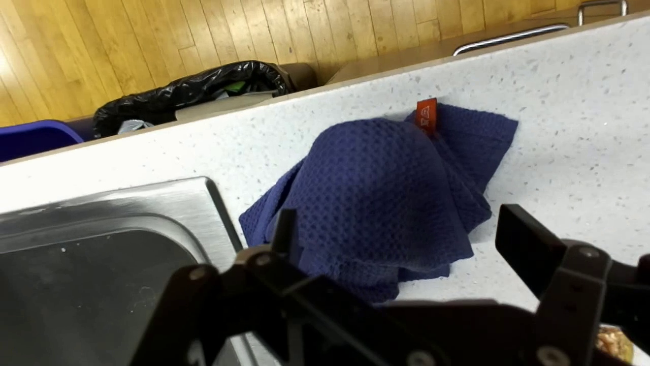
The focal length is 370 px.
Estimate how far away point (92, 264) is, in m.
0.336
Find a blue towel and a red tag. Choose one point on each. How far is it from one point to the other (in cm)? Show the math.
Blue towel: at (382, 189), depth: about 19.1 cm
Red tag: at (425, 112), depth: about 24.0 cm
Gap in the image plane: about 6.0 cm
Depth gap = 24.0 - 19.1 = 4.9 cm
Total distance = sqrt(gap in the image plane^2 + depth gap^2) = sqrt(6.0^2 + 4.9^2) = 7.7 cm
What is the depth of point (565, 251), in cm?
12.2
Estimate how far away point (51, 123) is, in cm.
66.4
